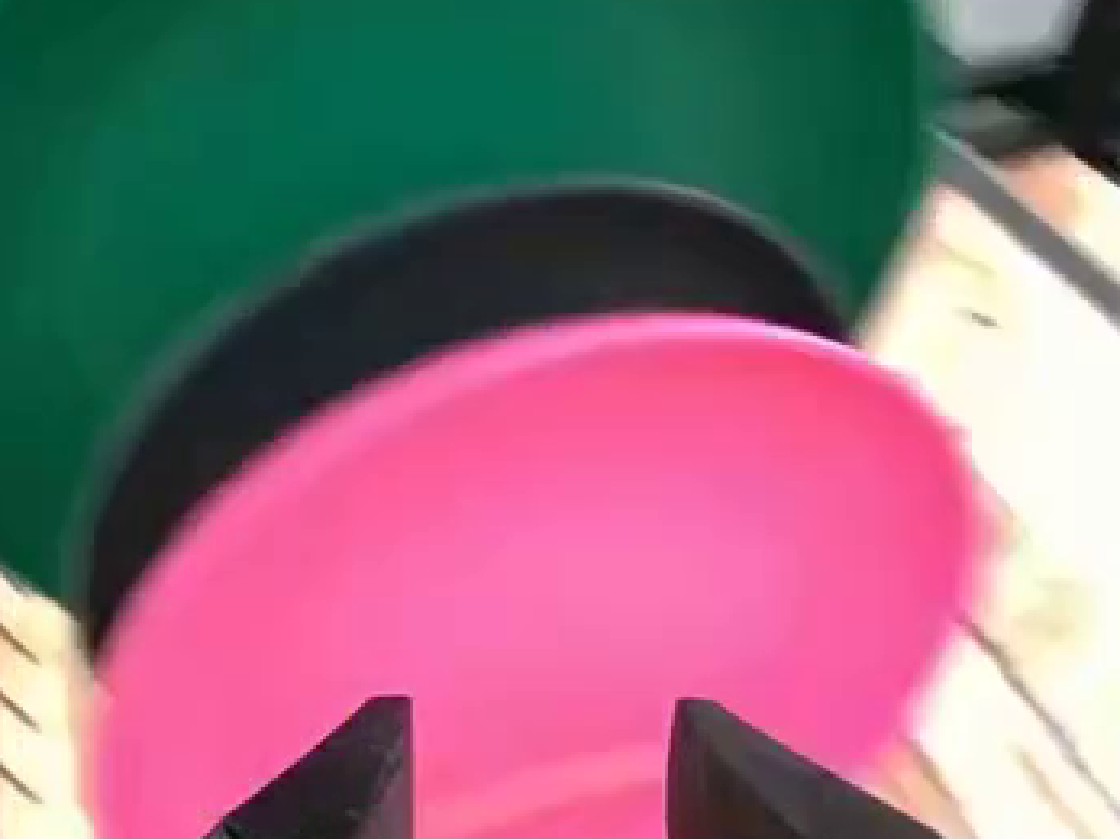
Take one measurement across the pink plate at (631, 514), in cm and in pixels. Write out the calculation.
Real size ≈ 18.9 cm
Edges: (95, 803), (970, 479)
Size in the image = √((970 − 95)² + (803 − 479)²) = 933 px
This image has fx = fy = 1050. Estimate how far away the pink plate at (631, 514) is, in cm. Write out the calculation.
Depth = focal length × real size / size in the image = 1050 × 18.9 / 933 = 21.3 cm
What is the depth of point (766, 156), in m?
0.248
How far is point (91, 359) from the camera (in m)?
0.229
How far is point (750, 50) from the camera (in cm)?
22.9
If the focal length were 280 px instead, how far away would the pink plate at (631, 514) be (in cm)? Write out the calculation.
Depth = focal length × real size / size in the image = 280 × 18.9 / 933 = 5.7 cm
